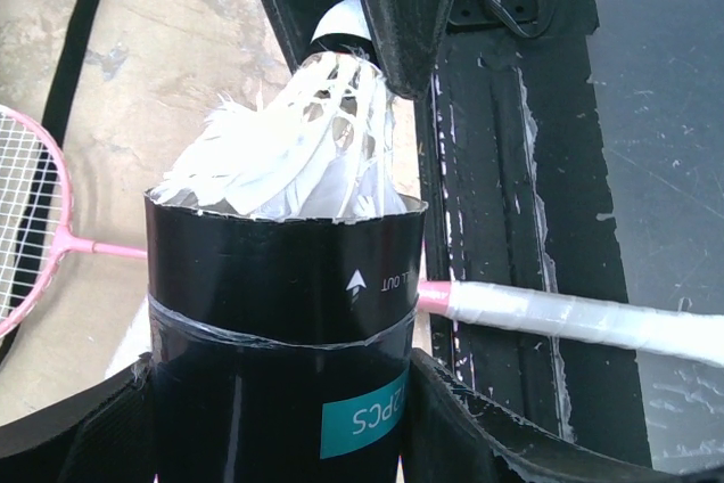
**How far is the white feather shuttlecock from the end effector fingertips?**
7.0cm

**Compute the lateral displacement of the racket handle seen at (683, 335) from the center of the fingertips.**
Right: 21.7cm

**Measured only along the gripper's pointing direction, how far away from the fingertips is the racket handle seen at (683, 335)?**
8.2cm

